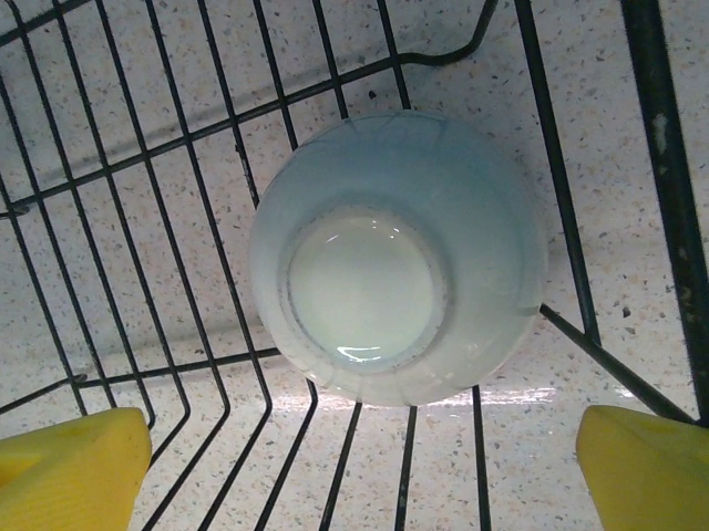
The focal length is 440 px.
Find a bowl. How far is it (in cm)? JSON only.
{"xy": [397, 248], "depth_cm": 11.8}
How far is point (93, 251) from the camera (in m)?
0.259
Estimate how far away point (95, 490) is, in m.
0.077
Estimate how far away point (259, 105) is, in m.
0.216
